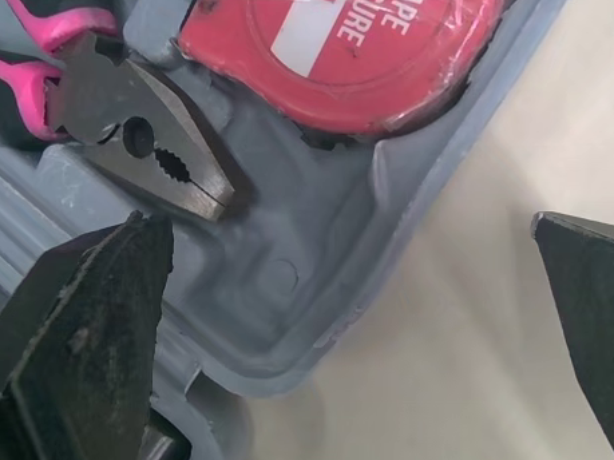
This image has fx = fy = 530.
**I'd like to know which is nearer the camera: pixel (488, 43) or pixel (182, 334).**
Pixel (488, 43).

**From where the camera stands, is pixel (424, 417) or the red tape measure at (353, 10) closer?**
The red tape measure at (353, 10).

**Which of pixel (162, 285) and pixel (98, 389) is the camera farther from?**
Pixel (162, 285).

**How far does the camera sit from pixel (87, 262)?**
Around 7 cm.

**Quick one: depth of pixel (388, 51)?**
Around 8 cm.

**how far away is pixel (182, 334) from the red tape measure at (353, 10)**
Around 7 cm.

